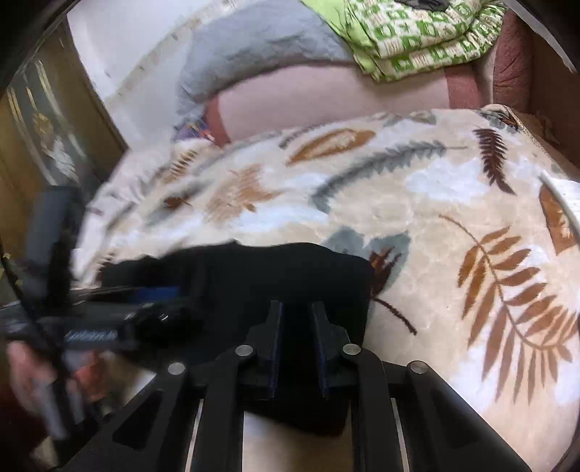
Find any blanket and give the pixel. 435,203
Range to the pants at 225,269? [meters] 0.195 m.
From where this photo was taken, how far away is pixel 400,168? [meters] 0.249 m.
